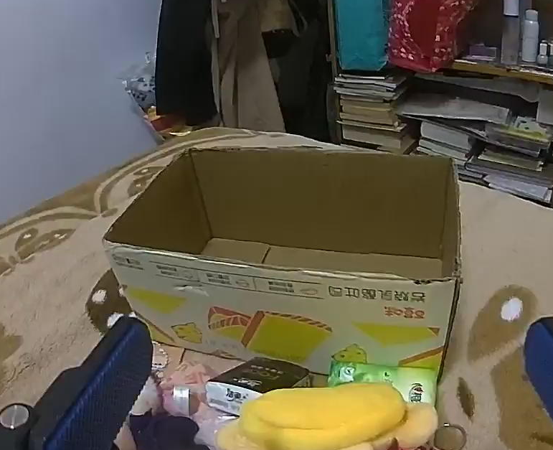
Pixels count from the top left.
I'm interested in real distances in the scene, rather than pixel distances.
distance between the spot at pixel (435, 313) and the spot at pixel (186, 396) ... 17.1 cm.
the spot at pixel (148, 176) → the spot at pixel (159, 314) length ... 37.3 cm.
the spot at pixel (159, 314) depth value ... 33.5 cm.
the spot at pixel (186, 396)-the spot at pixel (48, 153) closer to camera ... The spot at pixel (186, 396).
